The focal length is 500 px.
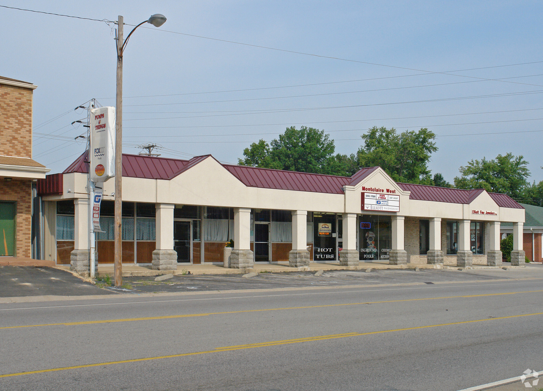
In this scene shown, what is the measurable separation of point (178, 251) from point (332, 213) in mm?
10252

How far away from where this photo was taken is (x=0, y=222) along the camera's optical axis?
2055 cm

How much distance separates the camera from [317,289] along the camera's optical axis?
18859mm

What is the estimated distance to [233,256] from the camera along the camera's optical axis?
24.1 metres

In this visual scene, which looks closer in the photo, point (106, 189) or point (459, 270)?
point (106, 189)

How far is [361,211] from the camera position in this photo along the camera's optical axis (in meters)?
29.4

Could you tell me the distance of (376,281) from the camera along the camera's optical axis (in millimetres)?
23125

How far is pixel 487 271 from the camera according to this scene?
107ft

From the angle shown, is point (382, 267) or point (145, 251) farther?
point (382, 267)

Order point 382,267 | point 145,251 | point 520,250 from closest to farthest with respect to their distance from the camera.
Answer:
1. point 145,251
2. point 382,267
3. point 520,250

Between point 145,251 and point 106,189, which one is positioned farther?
point 145,251

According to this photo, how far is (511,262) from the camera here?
3888 centimetres

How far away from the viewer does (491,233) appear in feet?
122

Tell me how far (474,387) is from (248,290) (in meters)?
12.2

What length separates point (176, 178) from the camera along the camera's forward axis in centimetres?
2206

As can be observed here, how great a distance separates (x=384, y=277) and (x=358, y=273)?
1552mm

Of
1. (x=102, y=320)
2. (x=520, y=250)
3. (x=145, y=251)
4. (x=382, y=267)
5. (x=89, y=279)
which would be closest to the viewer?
(x=102, y=320)

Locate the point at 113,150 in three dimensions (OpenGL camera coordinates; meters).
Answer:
(-5.90, 1.68, -18.58)

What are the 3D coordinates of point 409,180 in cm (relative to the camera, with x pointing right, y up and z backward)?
(1844, 197, -6669)

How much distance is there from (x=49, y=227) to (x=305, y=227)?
41.0 feet

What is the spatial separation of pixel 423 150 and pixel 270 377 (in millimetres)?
63025

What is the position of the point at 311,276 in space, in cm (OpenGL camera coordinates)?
(189, -387, -2375)

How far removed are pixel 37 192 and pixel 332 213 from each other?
1686 cm
